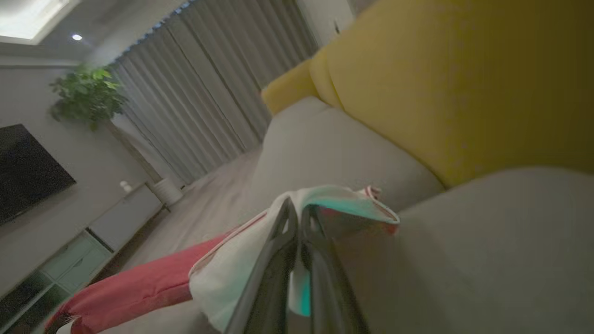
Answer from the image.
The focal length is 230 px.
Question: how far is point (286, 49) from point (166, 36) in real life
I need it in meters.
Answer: I'd say 1.638 m.

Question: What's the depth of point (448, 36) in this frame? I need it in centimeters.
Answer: Roughly 34.0 cm.

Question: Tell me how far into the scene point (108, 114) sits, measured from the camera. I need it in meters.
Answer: Looks like 2.701 m.

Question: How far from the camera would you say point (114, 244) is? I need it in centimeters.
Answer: Close to 208.9 cm.

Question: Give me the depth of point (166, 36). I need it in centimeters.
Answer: Approximately 302.9 cm.

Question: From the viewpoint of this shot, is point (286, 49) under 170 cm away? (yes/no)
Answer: No

